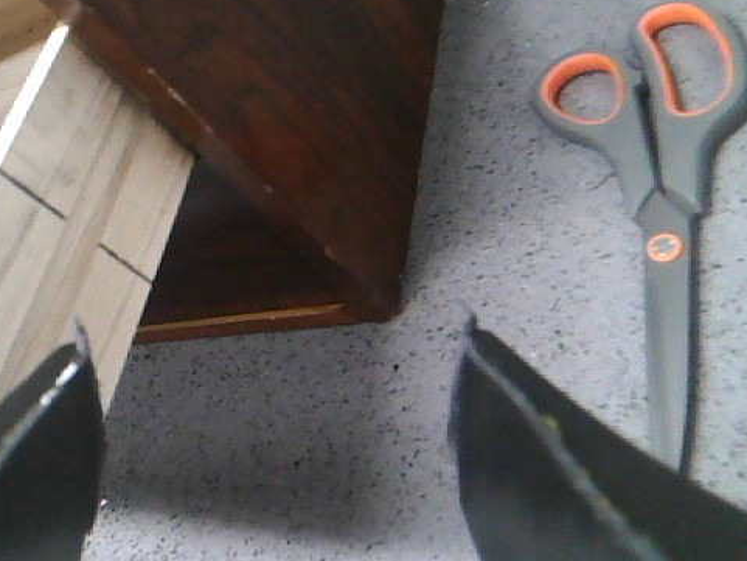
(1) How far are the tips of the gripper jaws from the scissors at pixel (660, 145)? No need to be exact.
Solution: Roughly 0.22 m.
